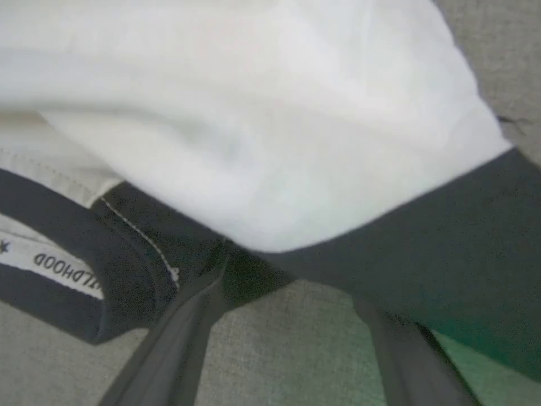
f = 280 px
### I'd like the distance from the camera to the spot at pixel column 176, row 317.
About 7.2 centimetres.

### How far is the spot at pixel column 412, row 353 to the spot at pixel column 518, row 54?
About 9.1 centimetres.

### Report the depth value at the spot at pixel column 518, row 54.
About 7.5 centimetres.

### Work out how far the spot at pixel column 514, row 133 is from the spot at pixel column 176, row 317.
About 10.7 centimetres.

### In this picture, how far from the camera is the spot at pixel column 477, row 49?
About 7.8 centimetres.

